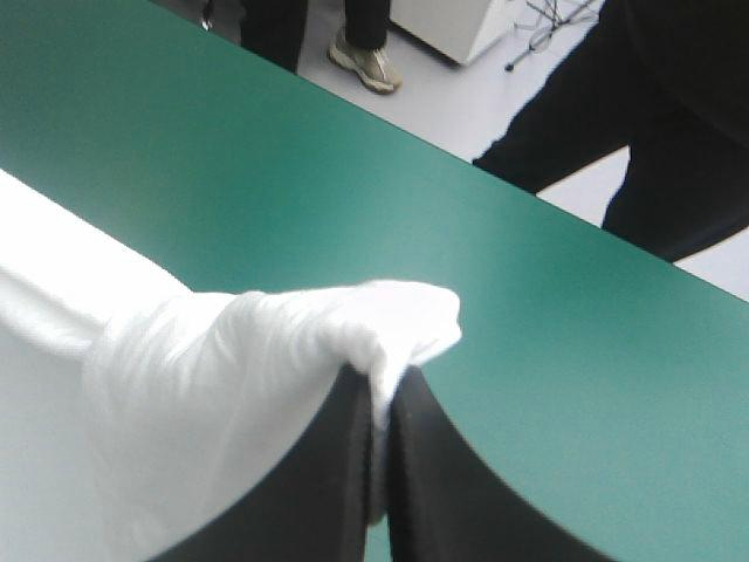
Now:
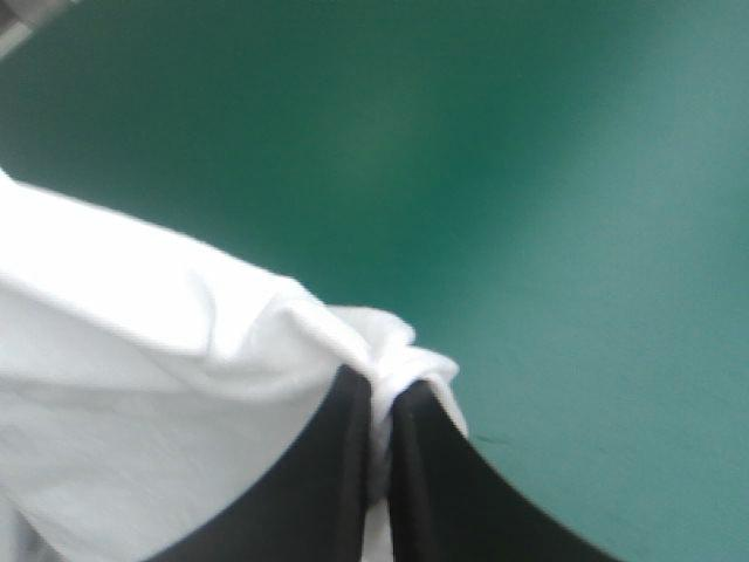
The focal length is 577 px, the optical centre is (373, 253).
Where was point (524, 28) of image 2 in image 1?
[224, 141]
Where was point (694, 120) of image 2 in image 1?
[368, 245]
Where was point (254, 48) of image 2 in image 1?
out of view
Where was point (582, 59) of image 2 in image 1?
[276, 178]
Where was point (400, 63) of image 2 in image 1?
[85, 160]
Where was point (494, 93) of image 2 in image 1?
[186, 203]
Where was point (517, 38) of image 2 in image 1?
[217, 150]
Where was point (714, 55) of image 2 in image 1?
[388, 188]
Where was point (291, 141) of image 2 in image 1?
out of view
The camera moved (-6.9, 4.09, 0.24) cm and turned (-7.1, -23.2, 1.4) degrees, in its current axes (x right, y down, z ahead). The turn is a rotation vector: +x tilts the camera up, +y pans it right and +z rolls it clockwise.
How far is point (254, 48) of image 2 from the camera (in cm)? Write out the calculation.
In image 1: out of view, so can't triangulate
Estimated depth: about 65.6 cm
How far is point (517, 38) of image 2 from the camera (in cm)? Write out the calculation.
In image 1: (217, 150)
Lens distortion: small
Corrected for the turn = (217, 150) rotated by (7.1, 23.2, -1.4) degrees = (451, 78)
Shift in x = 451 - 517 = -66 px
Pixels from centre = 451 - 373 = 78 px
Depth = (focal length * move right - pixels from centre * move ahead) / shift = (577 * (-6.9) - 78 * 0.24) / (-66) = (-3981.3 - 18.72) / (-66) = -4000.02 / (-66) = 60.6 cm
